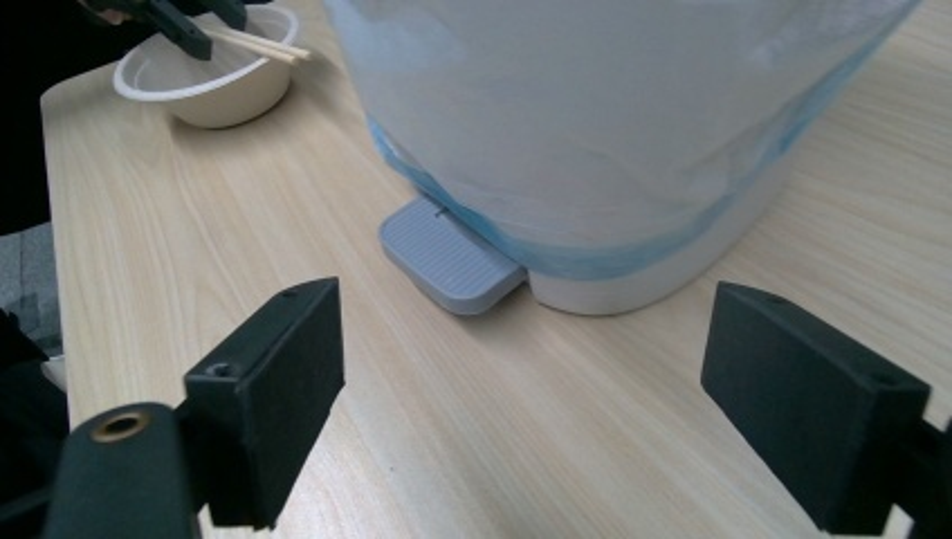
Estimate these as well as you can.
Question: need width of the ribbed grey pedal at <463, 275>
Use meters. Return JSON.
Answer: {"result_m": 0.033}

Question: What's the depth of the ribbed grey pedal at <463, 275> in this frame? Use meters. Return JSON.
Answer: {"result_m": 0.196}

